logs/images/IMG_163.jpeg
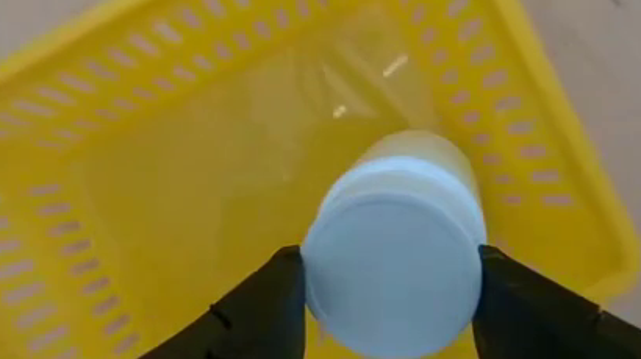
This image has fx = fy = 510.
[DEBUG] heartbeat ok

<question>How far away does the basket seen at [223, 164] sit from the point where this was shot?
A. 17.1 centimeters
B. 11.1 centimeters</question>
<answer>A</answer>
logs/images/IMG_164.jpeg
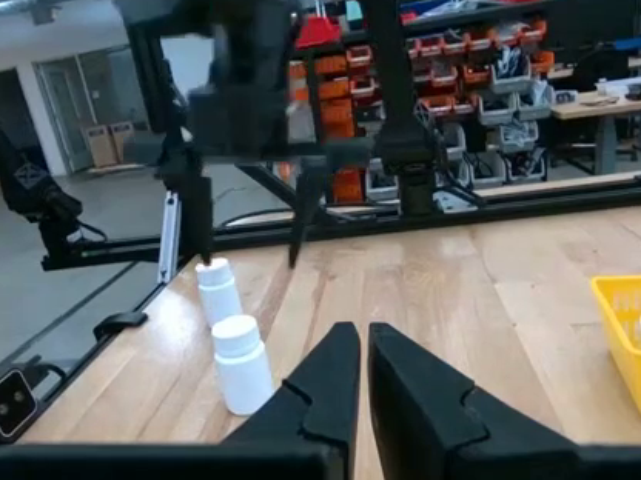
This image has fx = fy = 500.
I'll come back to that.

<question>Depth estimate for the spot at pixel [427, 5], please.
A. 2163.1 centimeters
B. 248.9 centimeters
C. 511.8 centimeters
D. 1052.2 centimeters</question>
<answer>B</answer>
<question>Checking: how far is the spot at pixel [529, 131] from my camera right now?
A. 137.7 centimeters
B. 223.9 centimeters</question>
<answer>B</answer>
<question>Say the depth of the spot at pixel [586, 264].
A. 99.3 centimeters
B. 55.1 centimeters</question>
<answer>B</answer>
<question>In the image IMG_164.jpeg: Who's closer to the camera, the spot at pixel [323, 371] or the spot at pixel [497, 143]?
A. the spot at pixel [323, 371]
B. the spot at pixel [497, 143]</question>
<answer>A</answer>
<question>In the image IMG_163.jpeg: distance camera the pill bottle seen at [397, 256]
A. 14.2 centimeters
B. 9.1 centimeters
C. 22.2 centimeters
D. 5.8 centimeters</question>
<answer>B</answer>
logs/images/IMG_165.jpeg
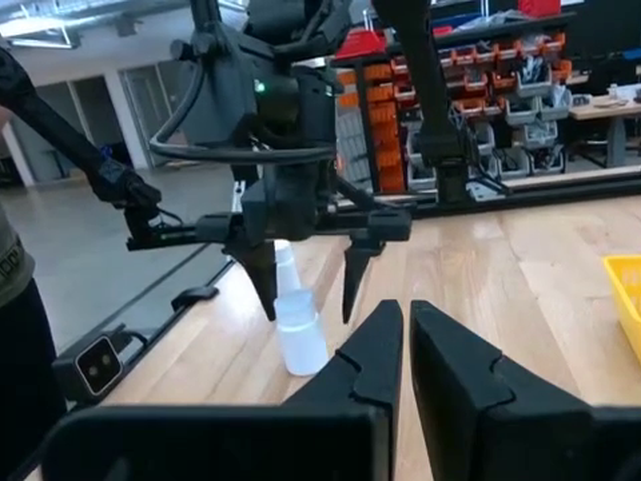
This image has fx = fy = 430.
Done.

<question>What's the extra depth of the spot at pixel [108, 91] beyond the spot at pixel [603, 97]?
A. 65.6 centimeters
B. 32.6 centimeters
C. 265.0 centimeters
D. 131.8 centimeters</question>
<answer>C</answer>
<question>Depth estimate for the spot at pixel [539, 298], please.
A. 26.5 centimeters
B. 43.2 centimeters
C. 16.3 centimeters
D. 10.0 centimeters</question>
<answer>B</answer>
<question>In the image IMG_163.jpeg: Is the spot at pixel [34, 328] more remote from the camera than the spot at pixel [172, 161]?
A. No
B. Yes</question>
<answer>A</answer>
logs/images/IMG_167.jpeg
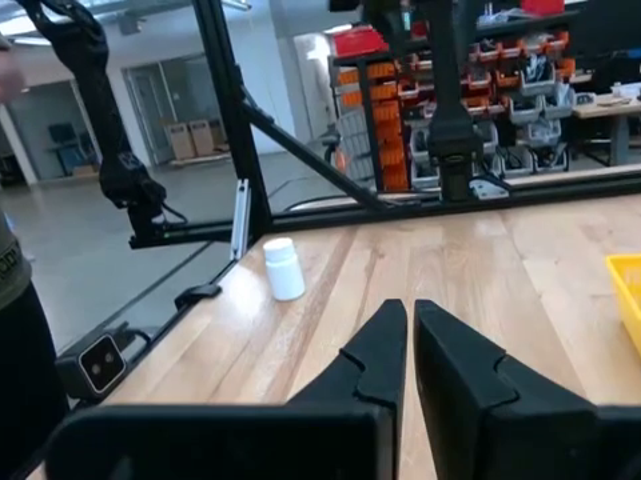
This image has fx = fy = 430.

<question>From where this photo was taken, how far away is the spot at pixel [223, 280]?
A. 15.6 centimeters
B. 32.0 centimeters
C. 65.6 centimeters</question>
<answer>C</answer>
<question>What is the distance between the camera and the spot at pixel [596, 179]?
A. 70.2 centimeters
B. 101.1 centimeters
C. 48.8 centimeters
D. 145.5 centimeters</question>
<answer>A</answer>
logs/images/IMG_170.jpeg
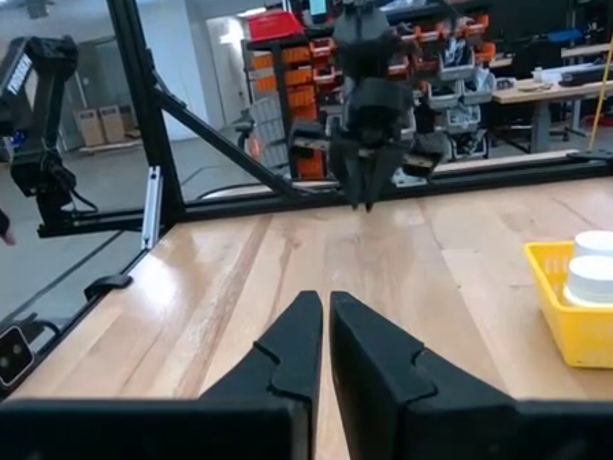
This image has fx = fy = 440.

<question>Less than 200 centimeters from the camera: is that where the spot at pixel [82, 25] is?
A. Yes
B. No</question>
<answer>B</answer>
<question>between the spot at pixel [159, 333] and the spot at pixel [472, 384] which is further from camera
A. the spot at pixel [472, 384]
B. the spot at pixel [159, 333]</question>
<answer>B</answer>
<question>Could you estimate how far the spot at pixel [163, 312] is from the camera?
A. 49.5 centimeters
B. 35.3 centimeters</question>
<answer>A</answer>
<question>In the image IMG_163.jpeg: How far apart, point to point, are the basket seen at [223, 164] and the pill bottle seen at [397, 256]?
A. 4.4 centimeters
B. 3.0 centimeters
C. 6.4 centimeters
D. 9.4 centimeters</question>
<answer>D</answer>
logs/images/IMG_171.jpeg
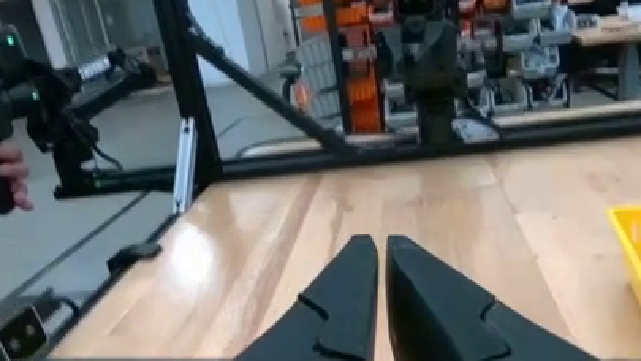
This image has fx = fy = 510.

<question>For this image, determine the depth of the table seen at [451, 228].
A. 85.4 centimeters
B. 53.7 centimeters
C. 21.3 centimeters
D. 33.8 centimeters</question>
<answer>B</answer>
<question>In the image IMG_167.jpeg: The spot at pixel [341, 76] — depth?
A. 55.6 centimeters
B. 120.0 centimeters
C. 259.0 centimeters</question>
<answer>C</answer>
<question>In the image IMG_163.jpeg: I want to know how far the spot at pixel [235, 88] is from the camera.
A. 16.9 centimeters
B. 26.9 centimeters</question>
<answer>A</answer>
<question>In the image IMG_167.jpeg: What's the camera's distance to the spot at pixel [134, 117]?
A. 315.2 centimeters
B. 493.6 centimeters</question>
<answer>B</answer>
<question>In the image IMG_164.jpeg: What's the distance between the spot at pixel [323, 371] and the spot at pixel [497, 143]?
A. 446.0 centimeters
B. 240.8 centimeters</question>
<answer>B</answer>
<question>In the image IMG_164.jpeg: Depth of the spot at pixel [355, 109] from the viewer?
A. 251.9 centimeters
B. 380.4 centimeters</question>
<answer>A</answer>
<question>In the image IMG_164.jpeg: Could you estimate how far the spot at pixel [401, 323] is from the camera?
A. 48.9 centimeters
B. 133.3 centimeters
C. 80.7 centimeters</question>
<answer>A</answer>
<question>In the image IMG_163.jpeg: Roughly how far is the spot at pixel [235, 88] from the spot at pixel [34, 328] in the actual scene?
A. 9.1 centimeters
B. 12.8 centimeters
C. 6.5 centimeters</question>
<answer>A</answer>
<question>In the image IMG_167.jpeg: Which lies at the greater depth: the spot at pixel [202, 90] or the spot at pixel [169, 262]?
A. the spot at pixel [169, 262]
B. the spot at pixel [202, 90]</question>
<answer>B</answer>
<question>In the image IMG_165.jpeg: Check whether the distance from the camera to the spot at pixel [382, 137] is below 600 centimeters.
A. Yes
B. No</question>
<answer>A</answer>
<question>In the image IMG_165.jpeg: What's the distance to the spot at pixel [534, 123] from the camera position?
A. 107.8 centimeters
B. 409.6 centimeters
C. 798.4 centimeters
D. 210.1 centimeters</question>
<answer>D</answer>
